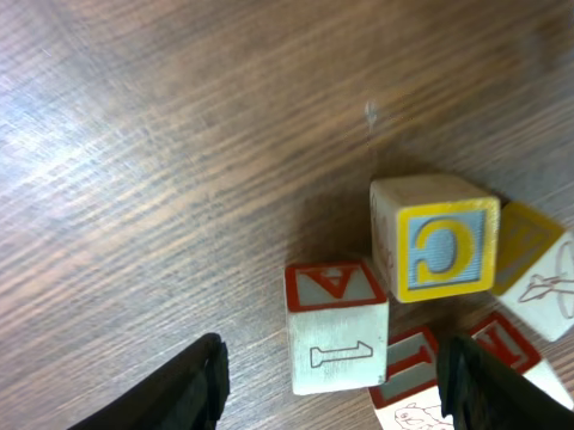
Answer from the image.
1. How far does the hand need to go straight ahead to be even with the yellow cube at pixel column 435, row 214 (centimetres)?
2.2 centimetres.
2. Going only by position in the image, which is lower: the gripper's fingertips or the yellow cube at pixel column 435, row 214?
The gripper's fingertips.
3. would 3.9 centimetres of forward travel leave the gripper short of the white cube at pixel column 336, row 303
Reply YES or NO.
NO.
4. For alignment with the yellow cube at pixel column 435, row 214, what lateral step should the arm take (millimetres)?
26 millimetres to the right.
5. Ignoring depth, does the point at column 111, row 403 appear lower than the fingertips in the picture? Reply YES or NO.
YES.
